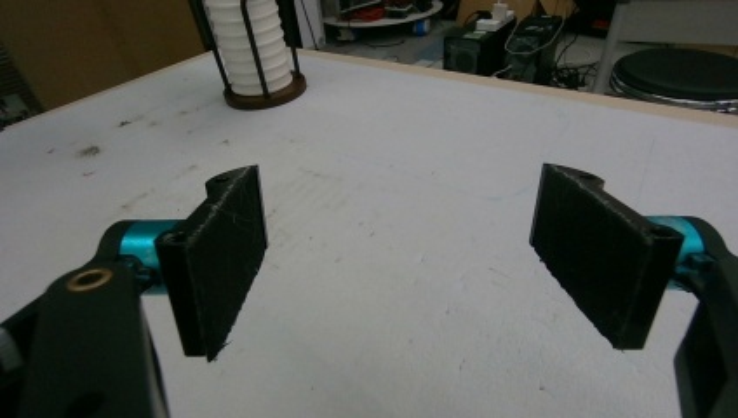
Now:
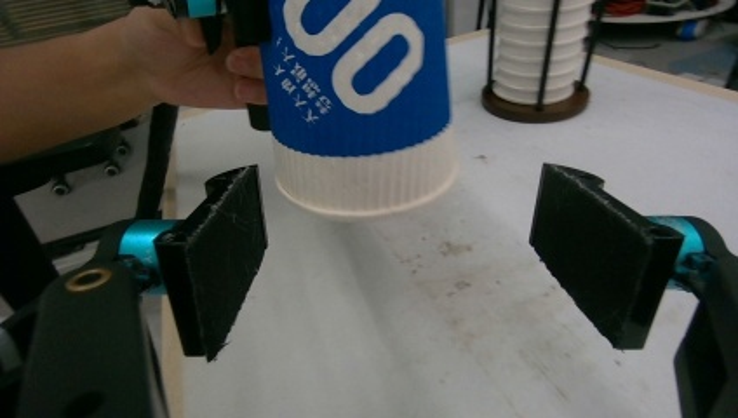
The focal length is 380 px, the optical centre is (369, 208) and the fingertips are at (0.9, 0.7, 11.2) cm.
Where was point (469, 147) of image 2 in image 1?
[216, 136]
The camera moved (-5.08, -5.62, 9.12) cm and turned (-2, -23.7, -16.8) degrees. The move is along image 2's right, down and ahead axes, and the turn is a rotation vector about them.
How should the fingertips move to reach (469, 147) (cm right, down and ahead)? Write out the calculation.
In image 1: (216, 136)
Lens distortion: small
Without the rotation = (216, 136) rotated by (2, 23.7, 16.8) degrees = (405, 110)
Disparity in x = 405 − 469 = -64 px
Pixels from centre = 405 − 369 = 36 px
Depth = (focal length × move right − pixels from centre × move ahead) ÷ disparity = (380 × (-5.08) − 36 × 9.12) ÷ (-64) = (-1930.4 − 328.32) ÷ (-64) = -2258.72 ÷ (-64) = 35.3 cm
Right of the camera = (x − centre x) × depth ÷ focal length = (469 − 369) × 35.3 ÷ 380 = 9.3 cm
Down from the camera = (y − centre y) × depth ÷ focal length = (147 − 208) × 35.3 ÷ 380 = -5.7 cm
From the fingertips = (right, down, depth) − fingertips = (9.3, -5.7, 35.3) − (0.9, 0.7, 11.2) = (8.4, -6.4, 24.1) cm
Would closing now pinch that exact spot? no
